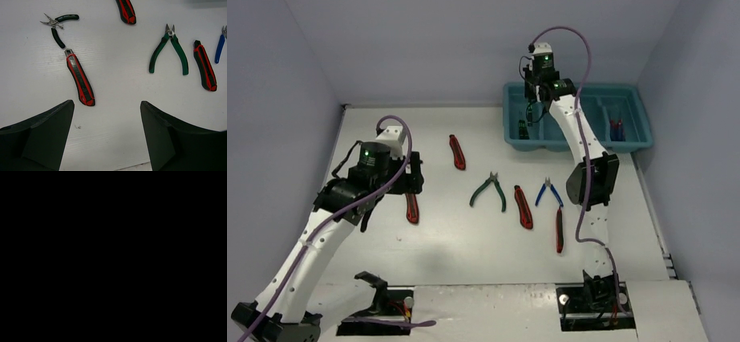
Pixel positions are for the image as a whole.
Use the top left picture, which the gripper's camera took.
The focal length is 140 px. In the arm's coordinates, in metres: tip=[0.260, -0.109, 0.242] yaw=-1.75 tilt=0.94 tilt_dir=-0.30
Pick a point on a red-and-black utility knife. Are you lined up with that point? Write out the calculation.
Red-and-black utility knife: pixel (80, 78)
Spot straight below the gripper: (96, 98)
Offset right in the image ~ -0.045 m
Offset up in the image ~ 0.050 m
Image right, in the arm's axes = (cos(yaw), sin(yaw)) = (cos(-1.75), sin(-1.75)) = (-0.178, -0.984)
Image up, in the arm's axes = (-sin(yaw), cos(yaw)) = (0.984, -0.178)
Move = offset right * image right + offset up * image up = -0.045 * (-0.178, -0.984) + 0.050 * (0.984, -0.178) = (0.057, 0.035) m
New position = tip + move = (0.260, -0.109) + (0.057, 0.035) = (0.317, -0.074) m
Distance to move = sqrt(0.057**2 + 0.035**2) = 0.067 m
Lined up (within 0.02 m)? 0.067 >= 0.02, so no
